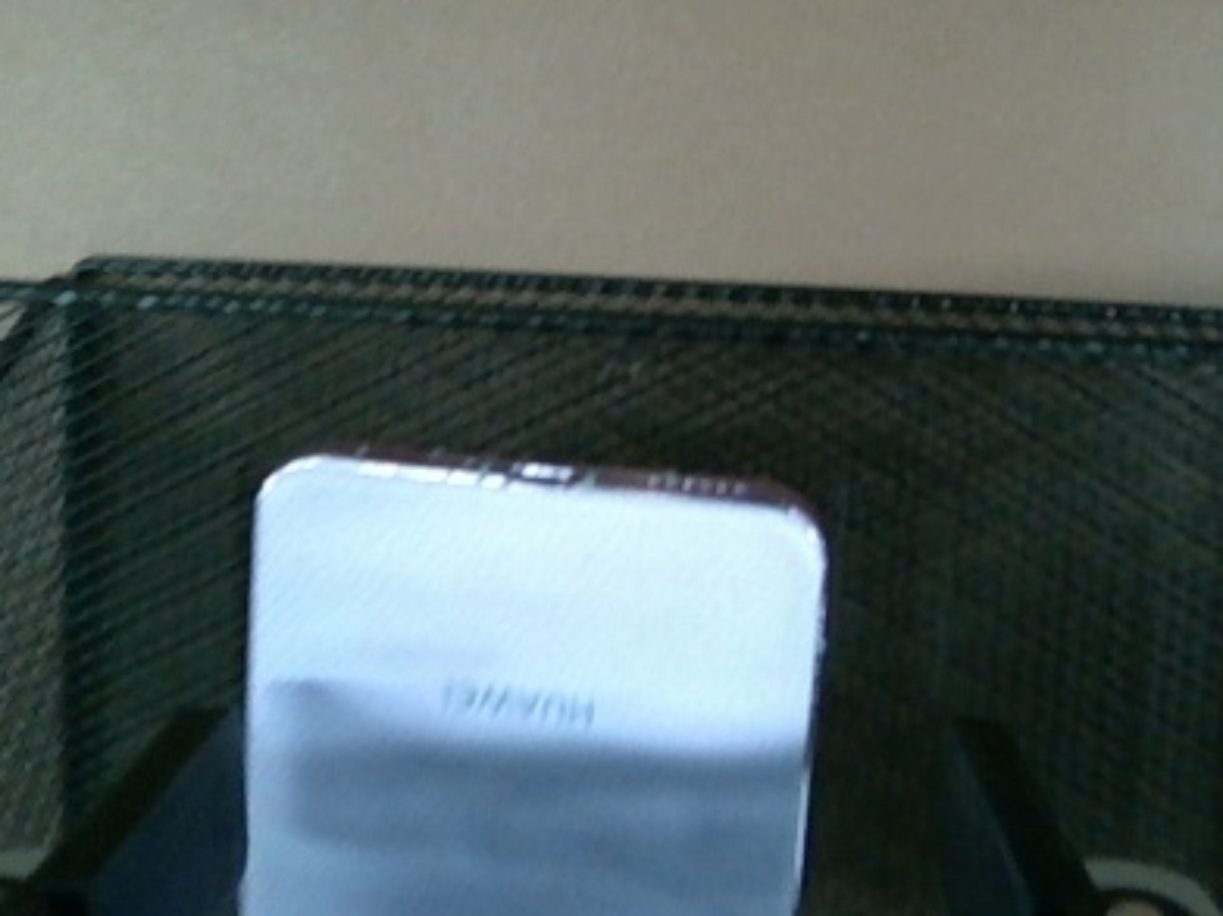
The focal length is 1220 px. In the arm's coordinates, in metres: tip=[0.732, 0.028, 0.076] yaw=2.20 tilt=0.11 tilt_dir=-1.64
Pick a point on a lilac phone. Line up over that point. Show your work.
Lilac phone: pixel (536, 776)
Where the gripper would land: (603, 748)
Error right in the image ≈ -0.007 m
Error up in the image ≈ -0.001 m
Image right, in the arm's axes = (cos(yaw), sin(yaw)) = (cos(2.20), sin(2.20)) = (-0.589, 0.808)
Image up, in the arm's axes = (-sin(yaw), cos(yaw)) = (-0.808, -0.589)
Move = error right × image right + error up × image up = -0.007 × (-0.589, 0.808) + (-0.001) × (-0.808, -0.589) = (0.005, -0.005) m
Goal = tip + move = (0.732, 0.028) + (0.005, -0.005) = (0.737, 0.023) m
Distance to move = √(0.005² + (-0.005)²) = 0.007 m
Lined up already (within 0.02 m)? 0.007 < 0.02, so yes
